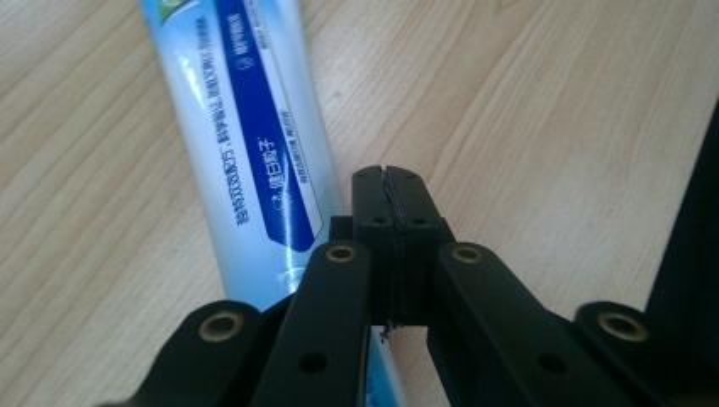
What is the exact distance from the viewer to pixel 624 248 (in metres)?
0.136

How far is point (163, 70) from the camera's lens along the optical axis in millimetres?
116

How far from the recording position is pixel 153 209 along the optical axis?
0.404 ft

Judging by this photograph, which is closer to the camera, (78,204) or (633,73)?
(78,204)

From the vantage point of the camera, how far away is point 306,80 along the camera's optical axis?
0.372ft

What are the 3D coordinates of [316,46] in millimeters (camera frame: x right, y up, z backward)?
(-17, 62, -145)

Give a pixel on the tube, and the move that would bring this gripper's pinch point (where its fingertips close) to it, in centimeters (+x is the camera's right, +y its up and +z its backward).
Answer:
(246, 144), offset (-4.2, 1.9, 0.7)

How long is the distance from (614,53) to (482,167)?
0.282ft

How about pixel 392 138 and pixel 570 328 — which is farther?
pixel 392 138

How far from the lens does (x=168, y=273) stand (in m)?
0.119

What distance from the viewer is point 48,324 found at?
11.1 centimetres

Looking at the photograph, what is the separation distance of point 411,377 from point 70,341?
0.105 metres

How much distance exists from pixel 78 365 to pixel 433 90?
15.1cm

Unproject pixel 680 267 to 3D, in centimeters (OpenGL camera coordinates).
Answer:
(12.0, -2.4, -13.7)

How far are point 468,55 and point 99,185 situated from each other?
147 millimetres

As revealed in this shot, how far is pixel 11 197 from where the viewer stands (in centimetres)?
11.9

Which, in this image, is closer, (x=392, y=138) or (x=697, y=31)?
(x=392, y=138)

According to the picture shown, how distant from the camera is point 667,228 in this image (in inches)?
5.52
